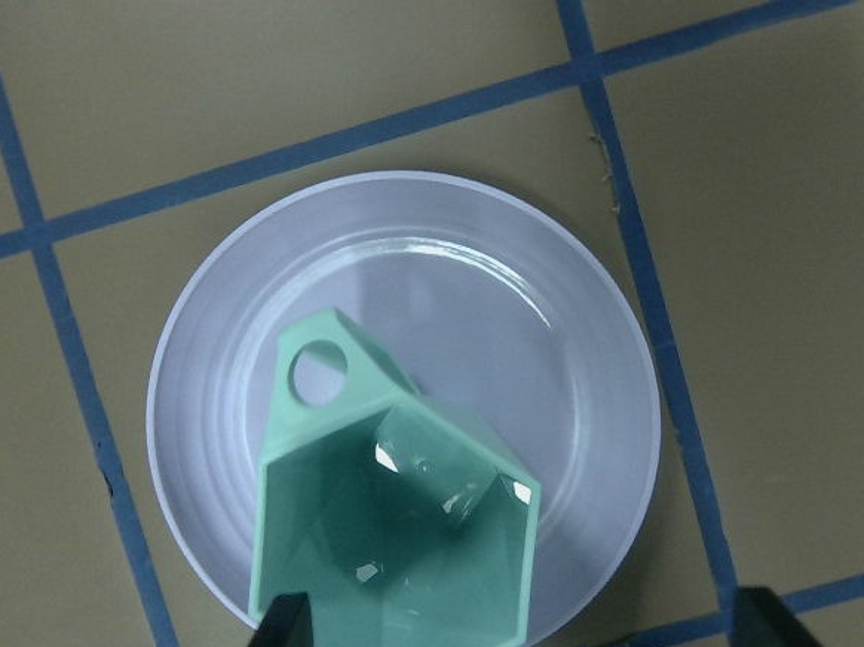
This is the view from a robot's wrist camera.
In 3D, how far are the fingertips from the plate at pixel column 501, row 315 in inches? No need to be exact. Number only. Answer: 6
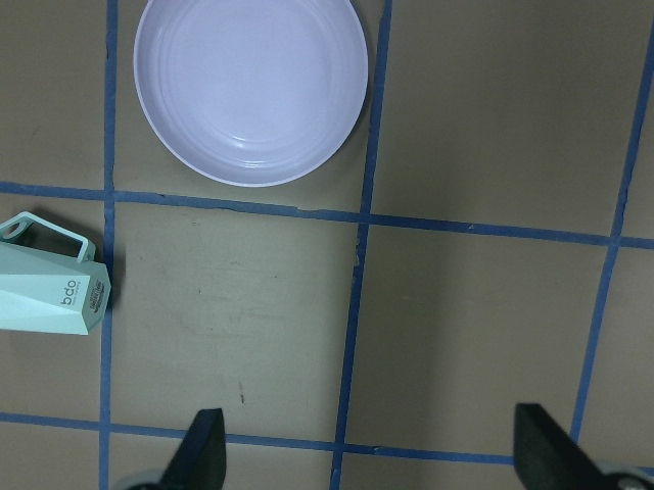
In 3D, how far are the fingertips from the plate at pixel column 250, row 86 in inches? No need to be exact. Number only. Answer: 14
